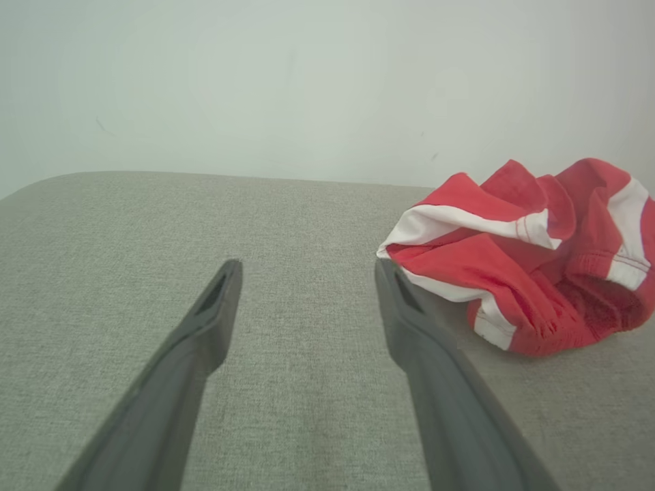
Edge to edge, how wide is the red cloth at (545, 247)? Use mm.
164 mm
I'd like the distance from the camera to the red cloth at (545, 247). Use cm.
21.2 cm
